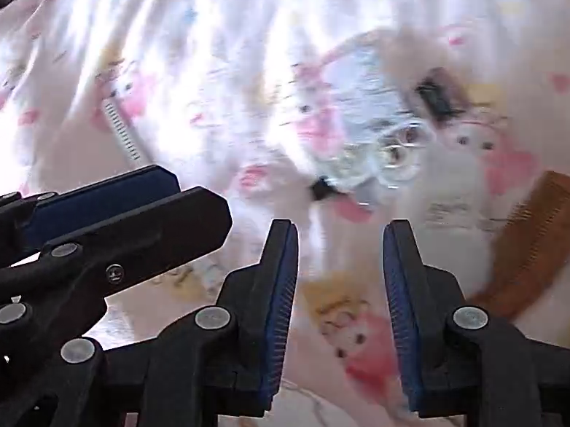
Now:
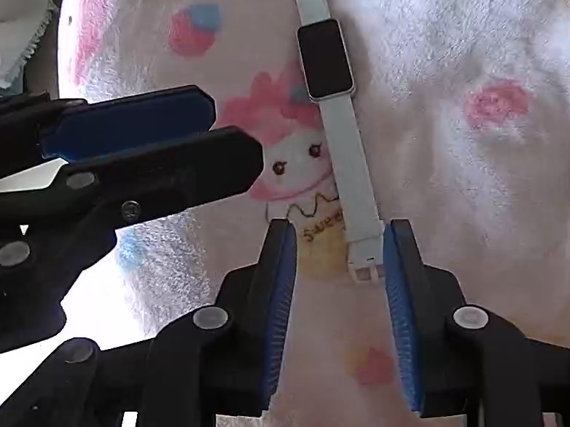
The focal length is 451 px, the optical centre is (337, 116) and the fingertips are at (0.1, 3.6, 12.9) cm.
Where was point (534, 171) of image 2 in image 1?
[283, 200]
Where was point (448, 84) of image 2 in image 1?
[223, 179]
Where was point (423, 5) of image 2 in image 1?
[198, 146]
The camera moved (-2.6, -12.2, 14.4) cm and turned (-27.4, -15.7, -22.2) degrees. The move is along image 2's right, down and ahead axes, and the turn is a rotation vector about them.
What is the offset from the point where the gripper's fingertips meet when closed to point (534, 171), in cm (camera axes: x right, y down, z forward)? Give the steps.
Same point in image 1: (283, 200)
Lens distortion: large, but it mostly cancels out here
With the camera's turn undone = (283, 200) rotated by (27.4, 15.7, 22.2) degrees = (422, -19)
Shift in y = -19 − 171 = -190 px
Pixels from centre = -19 − 116 = -135 px
Depth = (focal length × move down − pixels from centre × move ahead) ÷ shift = (451 × (-12.2) − (-135) × 14.4) ÷ (-190) = (-5502.2 − (-1944)) ÷ (-190) = -3558.2 ÷ (-190) = 18.7 cm
Right of the camera ≈ 8.8 cm
Down from the camera ≈ 2.5 cm
Offset = (right, down, depth) − fingertips = (8.8, 2.5, 18.7) − (0.1, 3.6, 12.9) = (8.7, -1.1, 5.8) cm
Is that point where the fingertips would close? no
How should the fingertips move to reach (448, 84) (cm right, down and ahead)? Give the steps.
Same point in image 1: (223, 179)
Lens distortion: small
With the camera's turn undone = (223, 179) rotated by (27.4, 15.7, 22.2) degrees = (373, -64)
Shift in y = -64 − 84 = -148 px
Pixels from centre = -64 − 116 = -180 px
Depth = (focal length × move down − pixels from centre × move ahead) ÷ shift = (451 × (-12.2) − (-180) × 14.4) ÷ (-148) = (-5502.2 − (-2592)) ÷ (-148) = -2910.2 ÷ (-148) = 19.7 cm
Right of the camera ≈ 5.0 cm
Down from the camera ≈ -1.5 cm
Offset = (right, down, depth) − fingertips = (5.0, -1.5, 19.7) − (0.1, 3.6, 12.9) = (4.9, -5.1, 6.8) cm
Is that point where the fingertips would close? no
